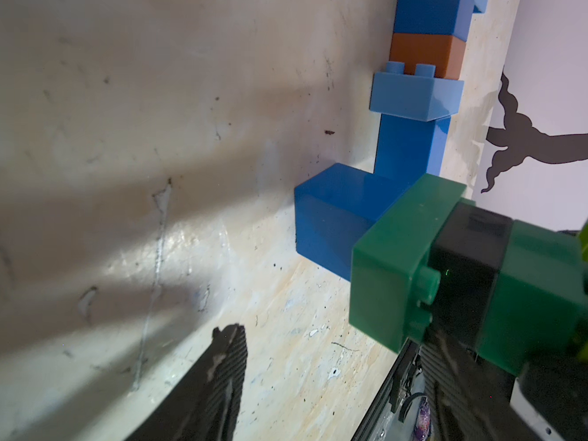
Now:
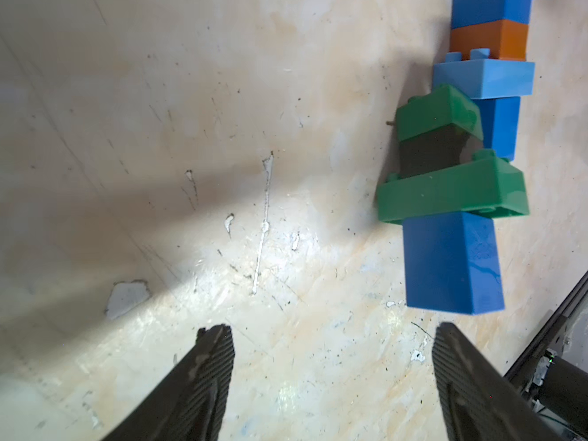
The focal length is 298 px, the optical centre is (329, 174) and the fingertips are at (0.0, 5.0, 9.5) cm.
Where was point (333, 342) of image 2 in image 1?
[249, 401]
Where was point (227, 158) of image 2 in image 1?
[82, 197]
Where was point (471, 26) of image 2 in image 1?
[417, 34]
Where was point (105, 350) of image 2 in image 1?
out of view
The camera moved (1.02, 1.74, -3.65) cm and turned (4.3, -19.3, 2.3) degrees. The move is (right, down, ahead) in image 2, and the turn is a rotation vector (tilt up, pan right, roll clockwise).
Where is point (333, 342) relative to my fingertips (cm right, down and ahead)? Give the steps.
Match in image 1: (249, 401)
Lens distortion: small
Without the rotation = (249, 401) rotated by (-4.3, 19.3, -2.3) degrees = (359, 432)
Disparity in y = 432 - 342 = 90 px
Pixels from centre = 432 - 174 = 258 px
Depth = (focal length · move down - pixels from centre · move ahead) / disparity = (298 · 1.74 - 258 · (-3.65)) / 90 = (518.52 - (-941.7)) / 90 = 1460.22 / 90 = 16.2 cm
Right of the camera ≈ 0.2 cm
Down from the camera ≈ 8.6 cm
From the fingertips = (right, down, depth) - fingertips = (0.2, 8.6, 16.2) - (0.0, 5.0, 9.5) = (0.2, 3.6, 6.7) cm
Between the fingers? no
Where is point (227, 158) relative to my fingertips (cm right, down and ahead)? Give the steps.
Match in image 1: (82, 197)
Lens distortion: small
Without the rotation = (82, 197) rotated by (-4.3, 19.3, -2.3) degrees = (218, 220)
Disparity in y = 220 - 158 = 62 px
Pixels from centre = 220 - 174 = 46 px
Depth = (focal length · move down - pixels from centre · move ahead) / disparity = (298 · 1.74 - 46 · (-3.65)) / 62 = (518.52 - (-167.9)) / 62 = 686.42 / 62 = 11.1 cm
Right of the camera = (x - centre x) · depth / focal length = (227 - 329) · 11.1 / 298 = -3.8 cm
Down from the camera = (y - centre y) · depth / focal length = (158 - 174) · 11.1 / 298 = -0.6 cm
From the fingertips = (right, down, depth) - fingertips = (-3.8, -0.6, 11.1) - (0.0, 5.0, 9.5) = (-3.8, -5.6, 1.6) cm
Between the fingers? no
